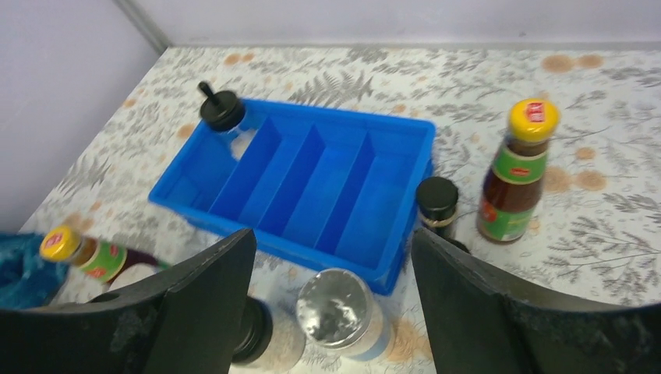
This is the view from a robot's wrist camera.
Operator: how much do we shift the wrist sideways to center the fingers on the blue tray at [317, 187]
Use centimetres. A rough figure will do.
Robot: Seen from the wrist camera, the blue tray at [317, 187] is offset from the fingertips by 2 centimetres left.
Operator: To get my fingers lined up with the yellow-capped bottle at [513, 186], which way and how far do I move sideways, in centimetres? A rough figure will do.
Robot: The left-right offset of the yellow-capped bottle at [513, 186] with respect to the end effector is 16 centimetres right.
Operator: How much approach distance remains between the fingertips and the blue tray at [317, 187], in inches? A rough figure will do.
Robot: In the gripper's forward direction, the gap from the tips to the blue tray at [317, 187] measures 9 inches.
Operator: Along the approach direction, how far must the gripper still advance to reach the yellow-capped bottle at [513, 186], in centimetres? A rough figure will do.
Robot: Along the gripper's pointing direction, the yellow-capped bottle at [513, 186] lies ahead of the fingertips by 11 centimetres.
